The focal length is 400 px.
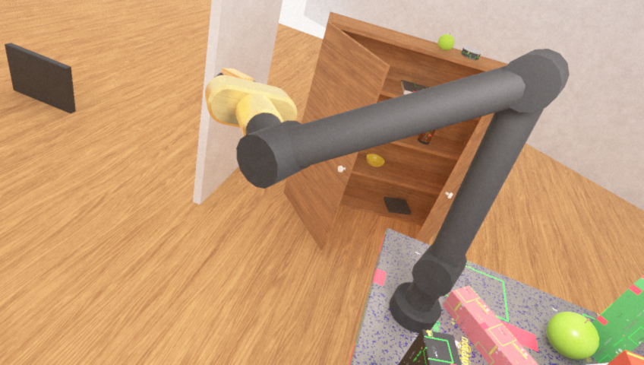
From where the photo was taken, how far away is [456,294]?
66.9 centimetres

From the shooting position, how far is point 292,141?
0.423 m

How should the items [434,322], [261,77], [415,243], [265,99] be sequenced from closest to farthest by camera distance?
[265,99] < [434,322] < [415,243] < [261,77]

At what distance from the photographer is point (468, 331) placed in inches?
25.57

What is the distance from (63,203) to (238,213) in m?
0.758

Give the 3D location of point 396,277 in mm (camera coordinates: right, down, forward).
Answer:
(134, 173, 721)

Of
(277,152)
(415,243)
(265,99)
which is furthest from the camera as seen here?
(415,243)

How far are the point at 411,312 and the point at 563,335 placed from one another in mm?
260

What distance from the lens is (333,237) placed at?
2008 millimetres

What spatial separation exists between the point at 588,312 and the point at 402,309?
16.96 inches

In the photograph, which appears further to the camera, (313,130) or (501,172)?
(501,172)

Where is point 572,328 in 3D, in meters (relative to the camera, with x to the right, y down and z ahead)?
(0.406, 0.236, 0.644)

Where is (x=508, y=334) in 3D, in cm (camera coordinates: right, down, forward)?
(29.5, 24.0, 62.8)

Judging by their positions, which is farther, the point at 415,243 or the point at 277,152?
the point at 415,243

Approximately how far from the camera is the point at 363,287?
179.1cm

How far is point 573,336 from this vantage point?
2.094 ft

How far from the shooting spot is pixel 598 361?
0.681 metres

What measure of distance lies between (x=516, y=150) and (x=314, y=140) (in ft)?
0.790

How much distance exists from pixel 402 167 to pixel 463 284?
154.5 cm

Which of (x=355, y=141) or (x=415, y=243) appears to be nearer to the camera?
(x=355, y=141)

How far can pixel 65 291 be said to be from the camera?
141.4 cm

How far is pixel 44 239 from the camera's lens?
1562mm

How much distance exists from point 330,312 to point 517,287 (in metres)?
0.976
